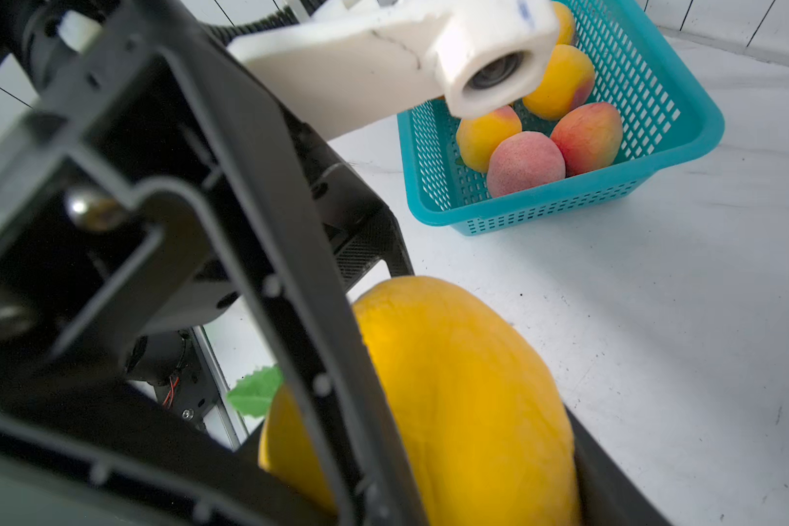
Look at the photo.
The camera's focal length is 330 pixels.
What lateral correction lines the TCP up with the teal perforated plastic basket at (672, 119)? Give it in cm. Roughly is fine.
Answer:
right: 23 cm
The peach at (525, 164) right of the gripper? Write 1 for yes and 0 for no.
Answer:
1
Vertically, in the gripper's view, how far is the teal perforated plastic basket from the jaws' center line? Give it in cm. Roughly is fine.
Answer:
up: 4 cm
how far till the fingertips are even with the teal perforated plastic basket
Give it in cm. Roughly is fine.
Answer:
24 cm
how far is the peach at (525, 164) in front of gripper along the direction its pointing
Give it in cm. Roughly is fine.
Answer:
25 cm
